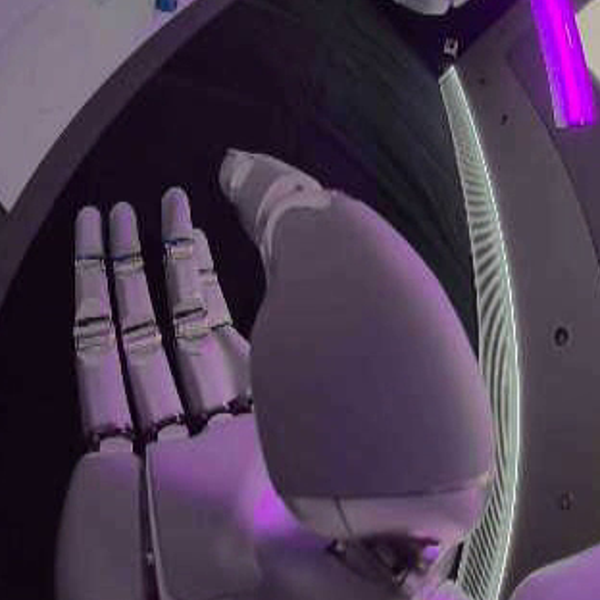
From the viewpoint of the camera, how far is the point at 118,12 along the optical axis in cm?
13.2

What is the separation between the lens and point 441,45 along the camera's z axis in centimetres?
224.6

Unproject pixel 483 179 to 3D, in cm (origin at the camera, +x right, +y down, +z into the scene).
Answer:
(141.0, -67.7, 161.6)

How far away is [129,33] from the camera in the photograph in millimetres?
166

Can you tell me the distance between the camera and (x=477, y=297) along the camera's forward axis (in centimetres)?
139.2

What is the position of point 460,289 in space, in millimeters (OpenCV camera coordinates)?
(928, -27, 1357)

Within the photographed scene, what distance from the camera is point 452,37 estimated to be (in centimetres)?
219.1

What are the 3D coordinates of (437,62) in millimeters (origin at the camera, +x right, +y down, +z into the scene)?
(1716, -2194, 2341)

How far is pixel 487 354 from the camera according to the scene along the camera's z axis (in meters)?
1.237

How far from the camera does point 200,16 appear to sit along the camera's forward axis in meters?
0.309

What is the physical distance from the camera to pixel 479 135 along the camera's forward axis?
69.50 inches

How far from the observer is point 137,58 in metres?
0.217

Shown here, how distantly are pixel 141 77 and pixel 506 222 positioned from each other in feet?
6.470
